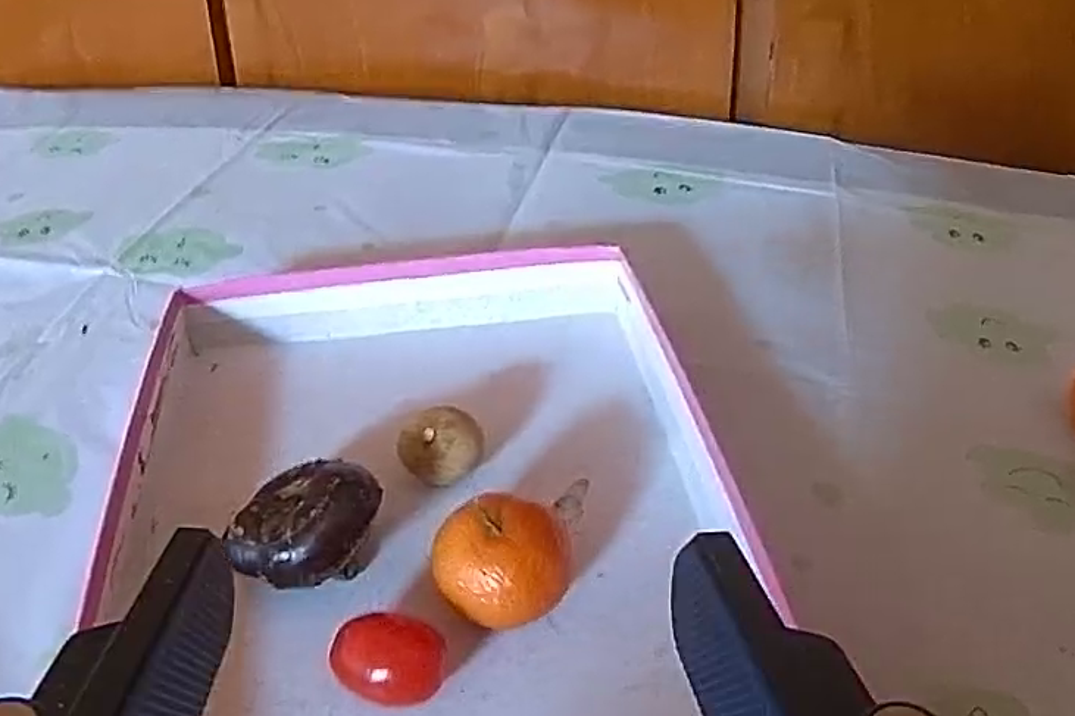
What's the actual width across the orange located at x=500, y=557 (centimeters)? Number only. 3.8
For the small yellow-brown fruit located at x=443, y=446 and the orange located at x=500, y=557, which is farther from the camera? small yellow-brown fruit
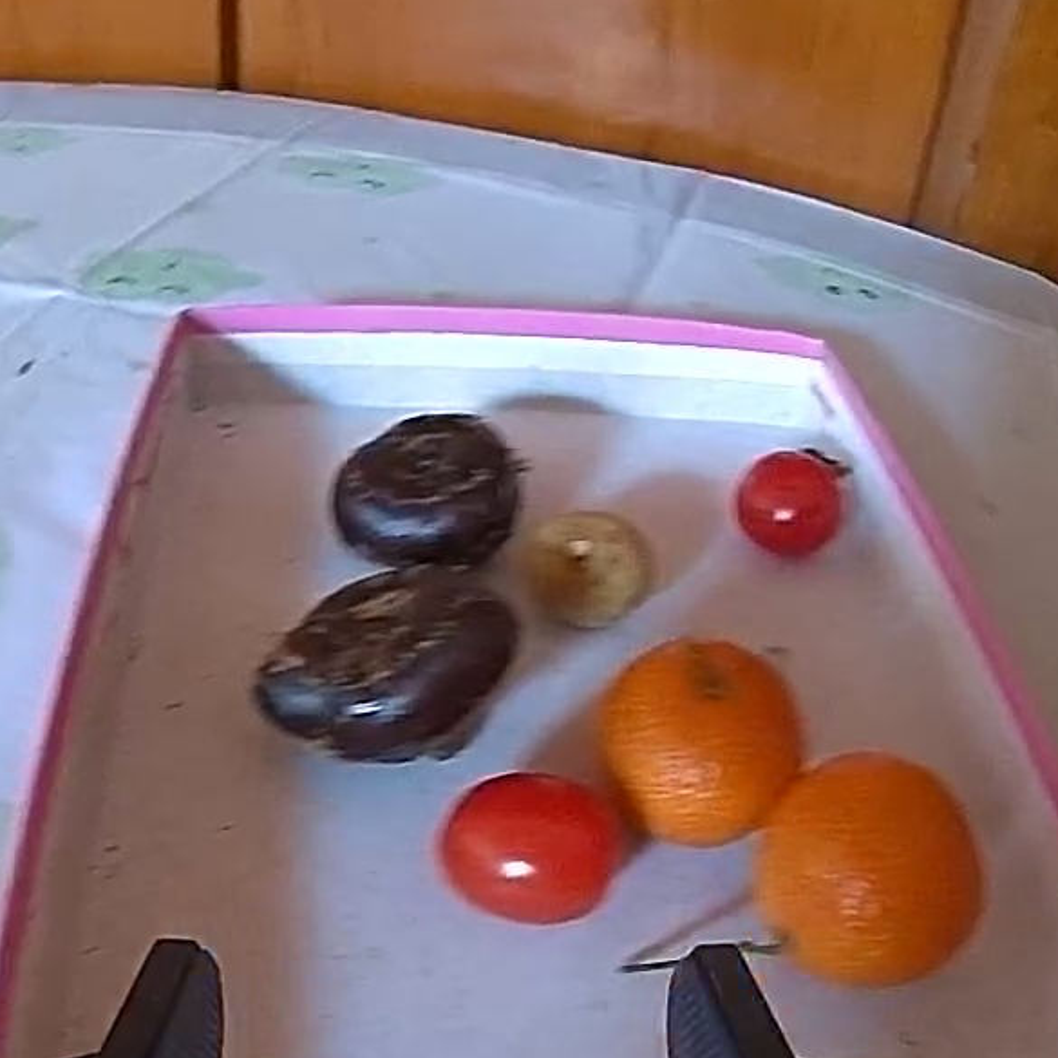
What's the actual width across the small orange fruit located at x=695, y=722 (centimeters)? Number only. 3.6
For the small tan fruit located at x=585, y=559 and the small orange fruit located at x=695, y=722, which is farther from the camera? small tan fruit
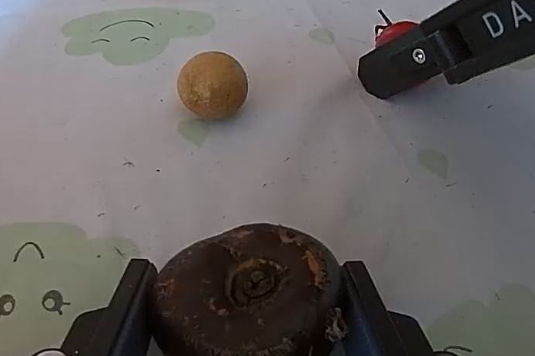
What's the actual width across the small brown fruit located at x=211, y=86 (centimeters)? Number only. 2.4
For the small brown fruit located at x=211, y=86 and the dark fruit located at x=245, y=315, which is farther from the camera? small brown fruit
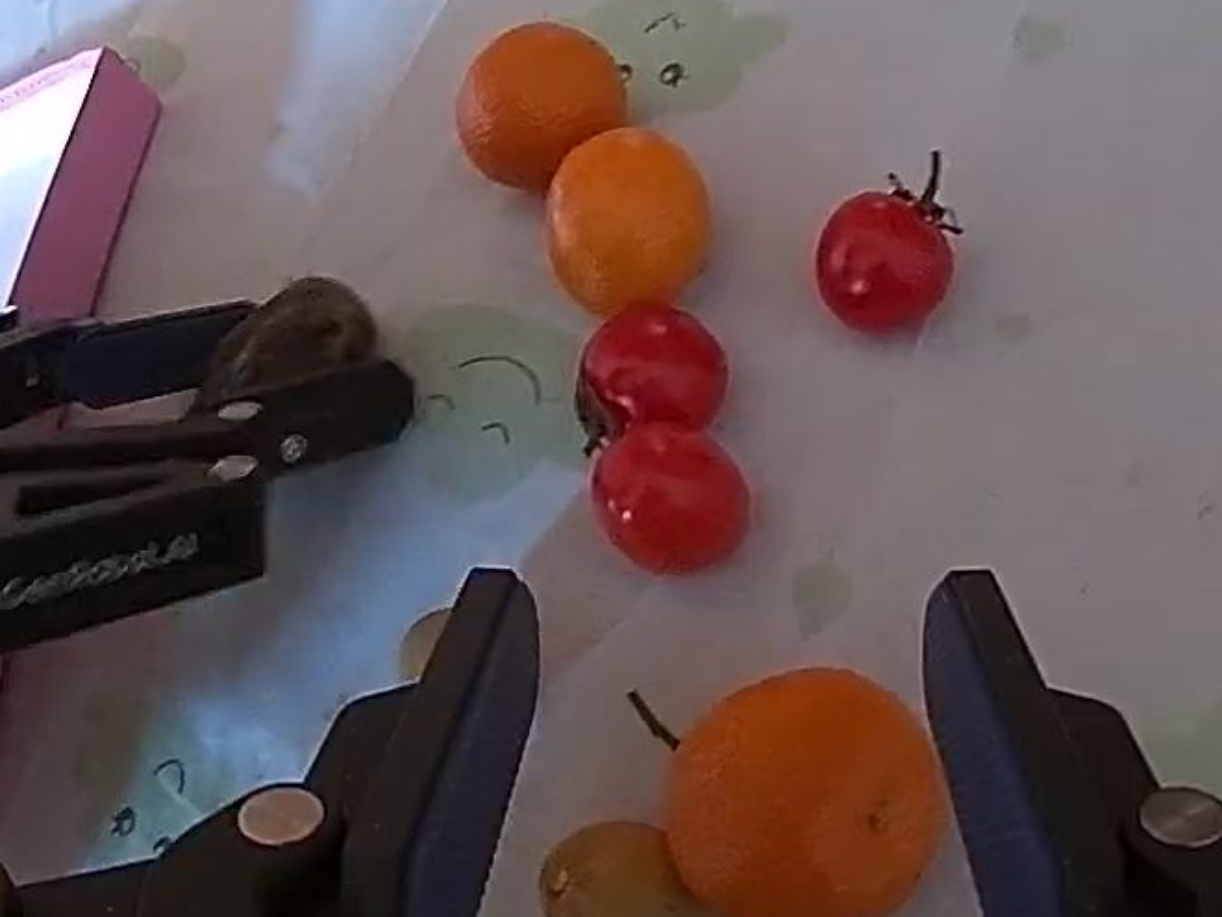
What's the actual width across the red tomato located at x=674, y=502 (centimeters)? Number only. 2.6
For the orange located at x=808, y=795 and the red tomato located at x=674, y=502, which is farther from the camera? red tomato
